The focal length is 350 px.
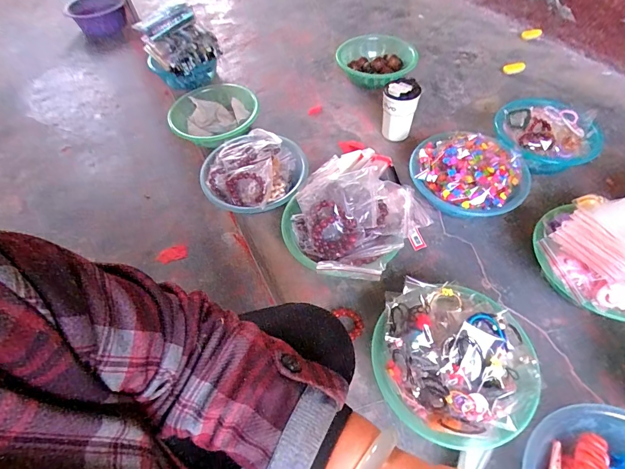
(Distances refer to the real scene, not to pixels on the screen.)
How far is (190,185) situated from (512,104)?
38.46 inches

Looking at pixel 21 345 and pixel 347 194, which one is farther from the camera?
pixel 347 194

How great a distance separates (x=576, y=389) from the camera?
565 millimetres

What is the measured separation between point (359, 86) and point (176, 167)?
69.4cm

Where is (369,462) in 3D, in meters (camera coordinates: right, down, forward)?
(0.042, 0.168, 0.261)

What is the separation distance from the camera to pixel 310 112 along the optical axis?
103.3 centimetres

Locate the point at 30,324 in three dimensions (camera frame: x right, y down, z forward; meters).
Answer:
(-0.149, 0.047, 0.187)

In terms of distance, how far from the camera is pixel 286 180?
0.820 meters

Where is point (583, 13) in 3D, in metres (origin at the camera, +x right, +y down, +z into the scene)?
(0.802, -0.655, 1.049)

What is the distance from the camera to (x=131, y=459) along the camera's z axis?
242mm

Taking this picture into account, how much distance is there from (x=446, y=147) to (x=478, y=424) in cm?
52.3

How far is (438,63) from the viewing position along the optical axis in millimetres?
1109

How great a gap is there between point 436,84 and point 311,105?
1.233ft

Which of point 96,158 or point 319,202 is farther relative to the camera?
point 96,158

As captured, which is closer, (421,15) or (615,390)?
(615,390)

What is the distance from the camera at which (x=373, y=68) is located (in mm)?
1082

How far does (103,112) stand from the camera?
1.529 metres

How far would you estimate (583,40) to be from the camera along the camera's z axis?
1.081 metres

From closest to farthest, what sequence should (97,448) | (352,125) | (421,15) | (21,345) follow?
(21,345) → (97,448) → (352,125) → (421,15)

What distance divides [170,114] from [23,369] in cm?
88.4

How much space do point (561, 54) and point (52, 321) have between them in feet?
4.716

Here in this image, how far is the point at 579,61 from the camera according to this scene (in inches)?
42.70

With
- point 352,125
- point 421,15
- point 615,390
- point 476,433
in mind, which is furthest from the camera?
point 421,15
